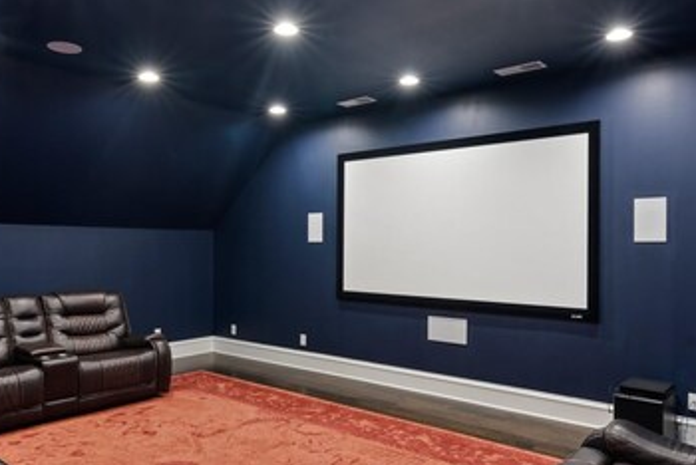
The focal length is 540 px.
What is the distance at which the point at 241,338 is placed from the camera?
6677 mm

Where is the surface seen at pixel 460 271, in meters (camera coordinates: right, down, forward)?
(1.00, 0.36, 4.94)

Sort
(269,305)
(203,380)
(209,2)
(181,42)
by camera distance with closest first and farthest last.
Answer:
(209,2)
(181,42)
(203,380)
(269,305)

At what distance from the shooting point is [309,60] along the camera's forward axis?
4117 mm

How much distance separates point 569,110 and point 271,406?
11.3ft

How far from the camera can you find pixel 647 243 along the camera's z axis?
13.3ft

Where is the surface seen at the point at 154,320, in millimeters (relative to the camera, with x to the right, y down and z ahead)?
(-2380, 1085, 6358)

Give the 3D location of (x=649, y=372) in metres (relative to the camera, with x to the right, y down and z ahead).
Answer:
(2.18, 1.03, 3.99)

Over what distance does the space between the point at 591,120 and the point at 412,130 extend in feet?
5.23

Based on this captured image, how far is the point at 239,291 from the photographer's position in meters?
6.71

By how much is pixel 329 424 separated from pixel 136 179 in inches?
132

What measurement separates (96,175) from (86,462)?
3.03 meters

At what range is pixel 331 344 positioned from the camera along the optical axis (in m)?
5.80

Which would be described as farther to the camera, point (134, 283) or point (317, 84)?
point (134, 283)

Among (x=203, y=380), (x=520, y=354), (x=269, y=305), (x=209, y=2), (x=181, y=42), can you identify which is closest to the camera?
(x=209, y=2)

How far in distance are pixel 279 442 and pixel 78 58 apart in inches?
126

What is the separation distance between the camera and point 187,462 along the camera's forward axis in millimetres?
3330

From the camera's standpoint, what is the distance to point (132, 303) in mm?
6167

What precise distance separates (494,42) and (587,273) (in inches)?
74.2

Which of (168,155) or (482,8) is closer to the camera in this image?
(482,8)

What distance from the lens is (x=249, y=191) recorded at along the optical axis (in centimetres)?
668

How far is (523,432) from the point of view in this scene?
4.05 m

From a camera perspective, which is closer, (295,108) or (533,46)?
(533,46)
